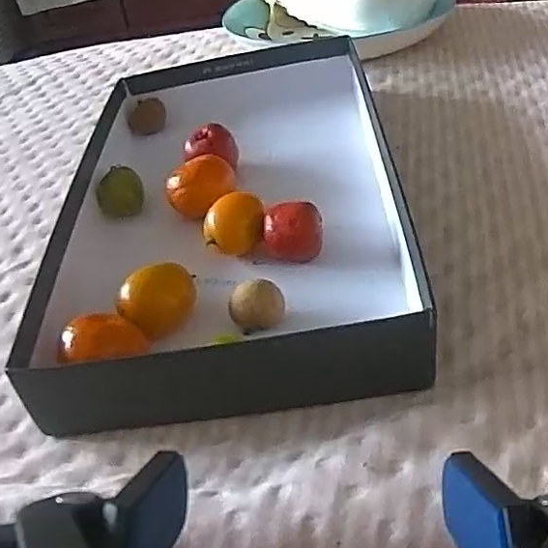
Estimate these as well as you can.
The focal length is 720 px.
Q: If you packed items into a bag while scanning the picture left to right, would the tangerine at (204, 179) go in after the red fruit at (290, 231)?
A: no
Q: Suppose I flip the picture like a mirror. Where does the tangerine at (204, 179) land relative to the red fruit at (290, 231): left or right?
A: right
